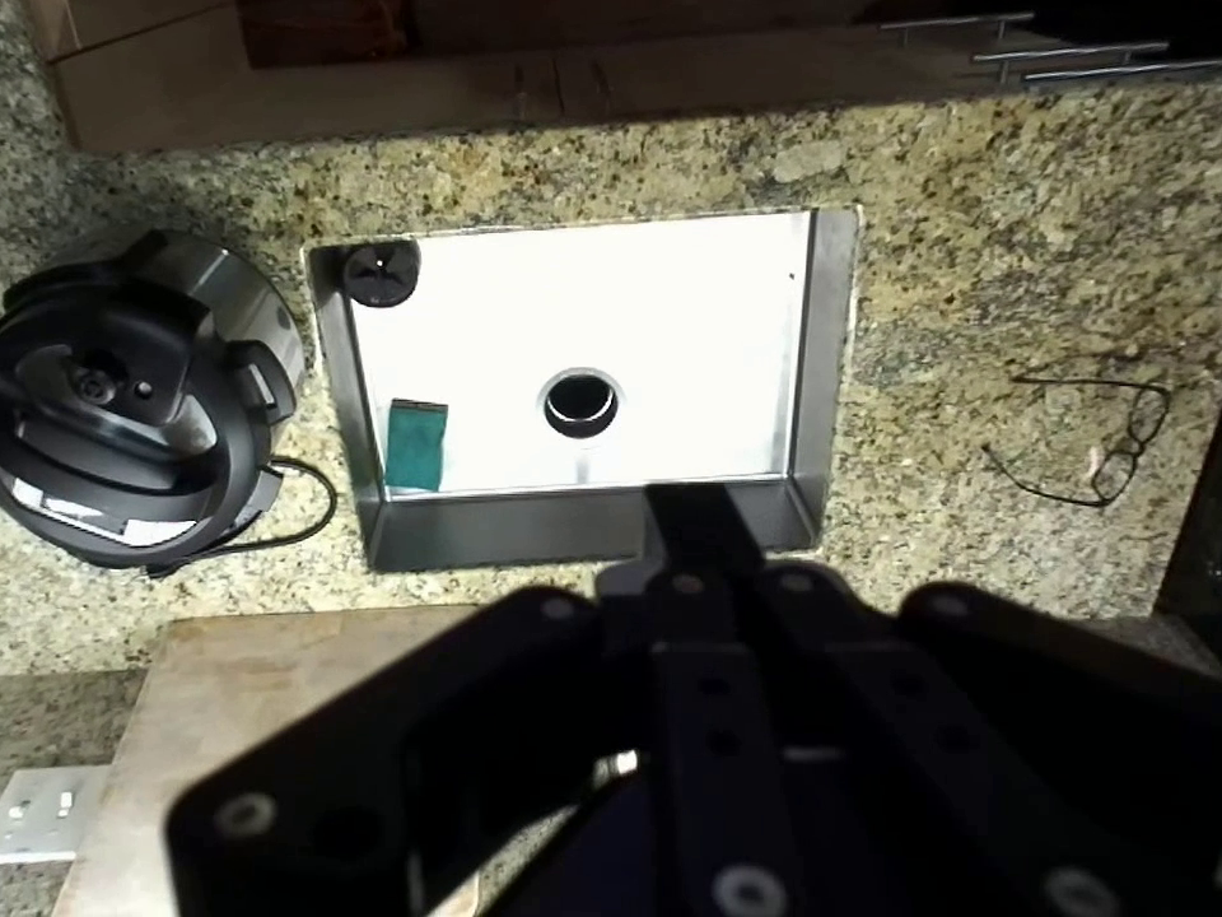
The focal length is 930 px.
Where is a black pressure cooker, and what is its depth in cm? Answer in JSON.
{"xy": [126, 383], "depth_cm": 66.1}
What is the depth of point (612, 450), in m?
1.166
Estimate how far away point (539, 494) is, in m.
1.180
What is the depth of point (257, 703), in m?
0.943
